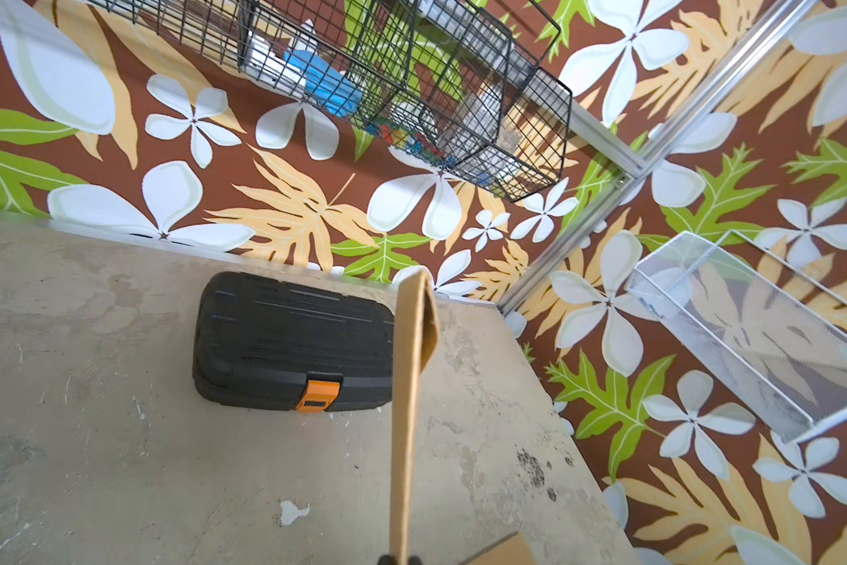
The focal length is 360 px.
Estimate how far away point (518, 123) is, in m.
0.515
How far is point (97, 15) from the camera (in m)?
0.323
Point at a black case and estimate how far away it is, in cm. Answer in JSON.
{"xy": [279, 334], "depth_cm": 38.2}
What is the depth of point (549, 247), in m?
0.785
